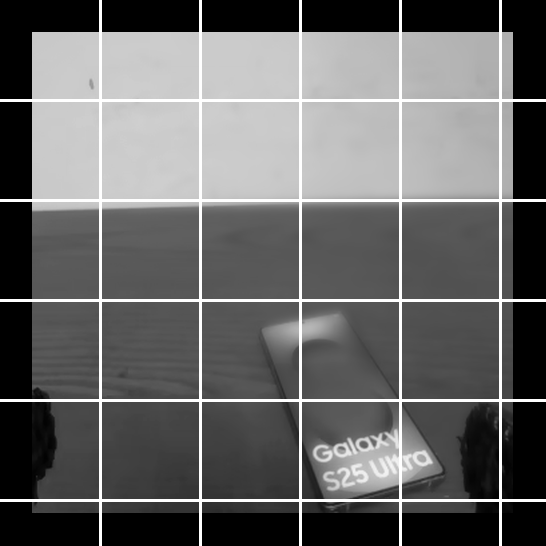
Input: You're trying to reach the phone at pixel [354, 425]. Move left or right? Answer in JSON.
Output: {"result": "right"}
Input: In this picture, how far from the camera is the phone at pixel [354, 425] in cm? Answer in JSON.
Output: {"result_cm": 27.3}
